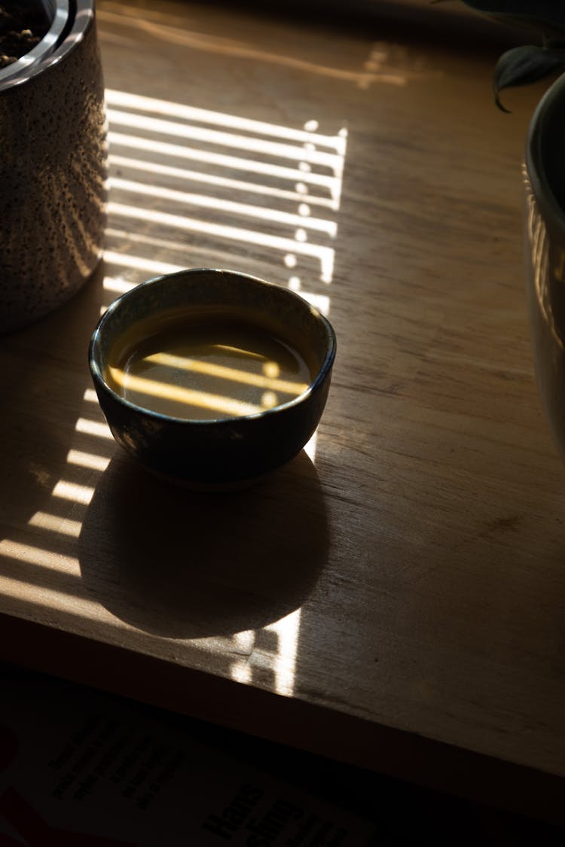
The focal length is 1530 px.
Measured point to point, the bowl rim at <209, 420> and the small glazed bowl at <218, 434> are 0.3 inches apart.
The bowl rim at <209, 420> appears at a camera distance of 22.1 inches.
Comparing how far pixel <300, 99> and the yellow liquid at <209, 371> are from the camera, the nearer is the yellow liquid at <209, 371>.
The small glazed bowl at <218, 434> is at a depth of 22.1 inches.
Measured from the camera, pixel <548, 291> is 20.8 inches away.
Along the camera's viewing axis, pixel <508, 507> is 23.9 inches out.
